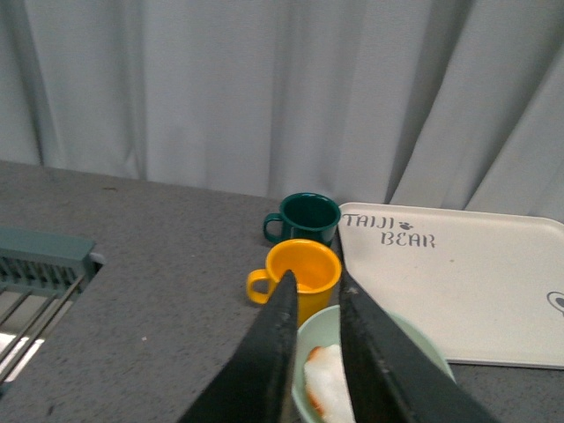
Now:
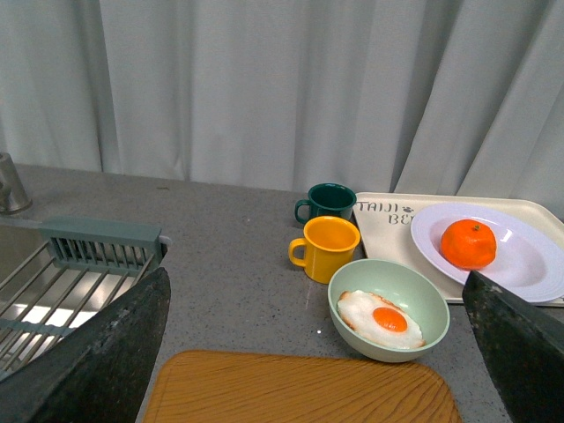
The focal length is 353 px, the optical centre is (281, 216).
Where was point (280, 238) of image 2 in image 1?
[244, 260]
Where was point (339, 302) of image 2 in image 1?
[306, 365]
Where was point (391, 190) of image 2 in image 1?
[387, 201]
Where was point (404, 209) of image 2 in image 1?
[402, 225]
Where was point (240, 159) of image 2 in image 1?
[203, 157]
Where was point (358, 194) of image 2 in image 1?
[345, 205]
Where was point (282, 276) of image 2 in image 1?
[238, 315]
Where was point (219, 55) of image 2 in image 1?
[174, 24]
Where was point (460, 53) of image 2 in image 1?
[482, 31]
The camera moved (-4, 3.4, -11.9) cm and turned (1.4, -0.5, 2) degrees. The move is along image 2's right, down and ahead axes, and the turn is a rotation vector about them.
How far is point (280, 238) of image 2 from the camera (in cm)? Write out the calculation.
In image 1: (244, 260)
Lens distortion: small
Corrected for the turn = (244, 260) rotated by (-1.4, 0.5, -2) degrees = (249, 270)
Parallax in y = 270 − 238 = 32 px
Pixels from centre = 270 − 216 = 54 px
Depth = (focal length × move down − pixels from centre × move ahead) / parallax = (353 × 3.4 − 54 × (-11.9)) / 32 = (1200.2 − (-642.6)) / 32 = 1842.8 / 32 = 57.6 cm
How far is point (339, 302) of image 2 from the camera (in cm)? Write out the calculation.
In image 1: (306, 365)
Lens distortion: small
Corrected for the turn = (306, 365) rotated by (-1.4, 0.5, -2) degrees = (315, 374)
Parallax in y = 374 − 302 = 72 px
Pixels from centre = 374 − 216 = 158 px
Depth = (focal length × move down − pixels from centre × move ahead) / parallax = (353 × 3.4 − 158 × (-11.9)) / 72 = (1200.2 − (-1880.2)) / 72 = 3080.4 / 72 = 42.8 cm
